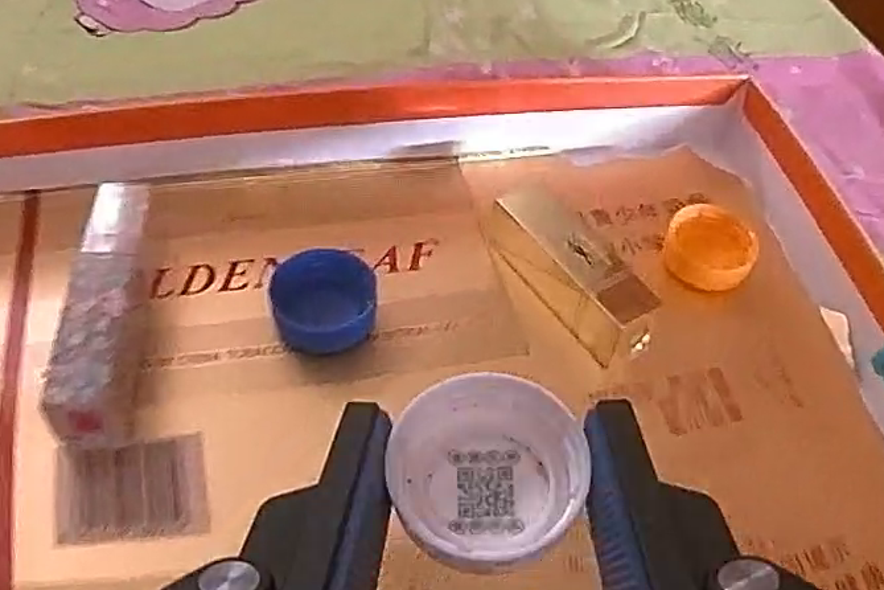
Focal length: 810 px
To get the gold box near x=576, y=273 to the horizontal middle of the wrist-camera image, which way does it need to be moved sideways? left
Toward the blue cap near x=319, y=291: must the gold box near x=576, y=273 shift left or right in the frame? left
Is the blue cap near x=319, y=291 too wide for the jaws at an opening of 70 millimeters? no
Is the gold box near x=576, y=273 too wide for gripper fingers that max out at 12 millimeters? yes
